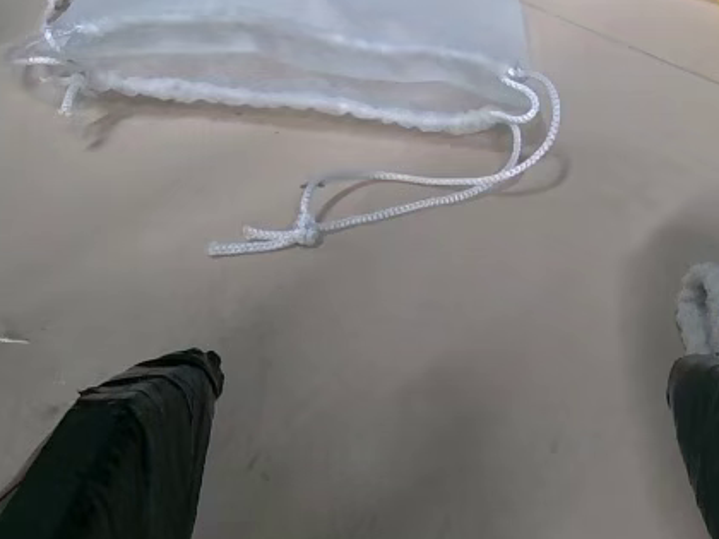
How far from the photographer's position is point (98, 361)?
164mm

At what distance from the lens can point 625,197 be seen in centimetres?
23.2

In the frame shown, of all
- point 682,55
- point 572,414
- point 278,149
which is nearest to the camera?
point 572,414

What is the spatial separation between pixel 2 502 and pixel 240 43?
0.689 feet

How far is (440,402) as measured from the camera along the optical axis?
162 mm

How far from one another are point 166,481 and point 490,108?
0.669ft

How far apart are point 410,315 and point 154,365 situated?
9.7cm

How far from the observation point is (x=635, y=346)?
181mm

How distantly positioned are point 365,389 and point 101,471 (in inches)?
4.06

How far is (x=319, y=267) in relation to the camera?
194 millimetres

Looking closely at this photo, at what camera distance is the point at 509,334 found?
0.595 feet

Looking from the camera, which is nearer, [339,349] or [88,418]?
[88,418]

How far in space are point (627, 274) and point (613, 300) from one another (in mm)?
14

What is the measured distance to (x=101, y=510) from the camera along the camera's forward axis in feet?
0.200

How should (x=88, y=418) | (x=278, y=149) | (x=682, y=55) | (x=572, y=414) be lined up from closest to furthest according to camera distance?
(x=88, y=418)
(x=572, y=414)
(x=278, y=149)
(x=682, y=55)

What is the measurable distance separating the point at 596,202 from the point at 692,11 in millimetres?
210

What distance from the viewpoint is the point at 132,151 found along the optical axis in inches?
8.86

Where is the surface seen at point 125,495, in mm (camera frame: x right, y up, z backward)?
(-23, -22, -66)

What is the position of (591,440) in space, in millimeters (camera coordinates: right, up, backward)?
(55, -41, -157)

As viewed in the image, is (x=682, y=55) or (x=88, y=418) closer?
(x=88, y=418)

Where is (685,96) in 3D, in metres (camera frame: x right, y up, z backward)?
(0.143, 0.076, -0.296)

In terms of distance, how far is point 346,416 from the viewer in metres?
0.156
